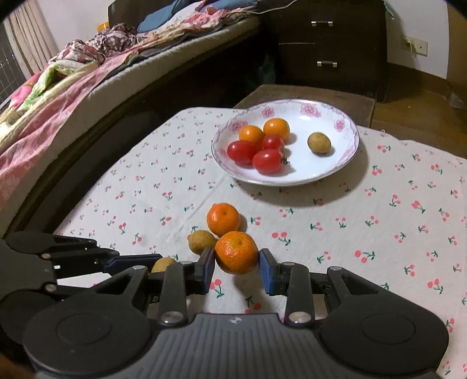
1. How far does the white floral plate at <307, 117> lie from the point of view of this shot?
~29.7 centimetres.
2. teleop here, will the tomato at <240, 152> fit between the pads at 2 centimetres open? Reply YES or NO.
NO.
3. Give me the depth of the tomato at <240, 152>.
~25.1 centimetres.
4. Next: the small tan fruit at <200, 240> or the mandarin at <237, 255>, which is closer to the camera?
The mandarin.
